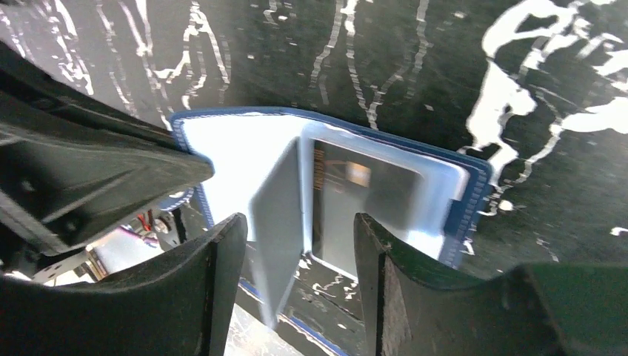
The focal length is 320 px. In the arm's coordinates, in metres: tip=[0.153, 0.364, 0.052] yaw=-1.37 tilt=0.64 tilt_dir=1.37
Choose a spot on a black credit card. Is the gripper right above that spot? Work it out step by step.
Black credit card: at (363, 185)
Where the gripper would land: (325, 192)
Error right in the image ~ 0.020 m
Error up in the image ~ 0.011 m
Image right, in the arm's axes = (cos(yaw), sin(yaw)) = (cos(-1.37), sin(-1.37)) = (0.199, -0.980)
Image up, in the arm's axes = (-sin(yaw), cos(yaw)) = (0.980, 0.199)
Move = error right * image right + error up * image up = 0.020 * (0.199, -0.980) + 0.011 * (0.980, 0.199) = (0.015, -0.017) m
Goal = tip + move = (0.153, 0.364) + (0.015, -0.017) = (0.168, 0.347) m
Distance to move = sqrt(0.015**2 + (-0.017)**2) = 0.023 m
Lined up (within 0.02 m)? 0.023 >= 0.02, so no
